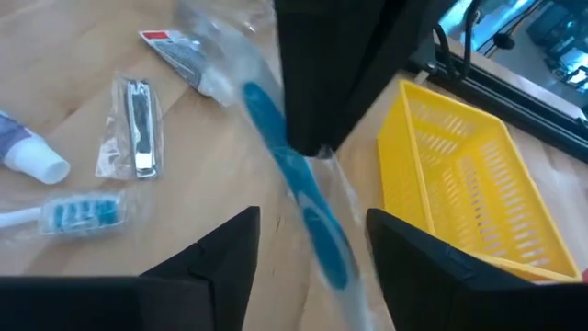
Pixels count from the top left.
Is the packaged nail clipper near (138, 138) right of the gripper or left of it?
From what I can see, left.
Give the along-axis distance from the fingertip plane to the packaged nail clipper near (138, 138).
Approx. 9.1 cm.
Where is the packaged nail clipper near (138, 138) vertically relative to where my hand is pointing, in the wrist camera image?
About 0.5 cm up.
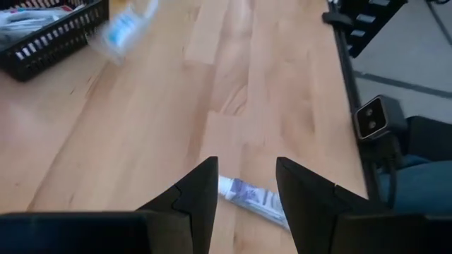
Is the small tube near (256, 200) right of the gripper or left of it?
From what I can see, right.
Give the along-axis distance from the fingertip plane to the small tube near (256, 200).
Approx. 8.3 cm.
Where is the small tube near (256, 200) vertically relative to where my hand is pointing, in the wrist camera image?
About 8.1 cm down.
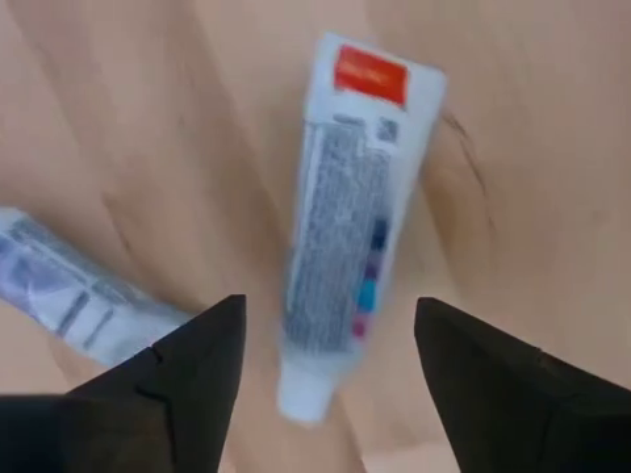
Where is the toothpaste tube vertically relative to where my hand is pointing, in the wrist camera image?
About 2.4 cm up.
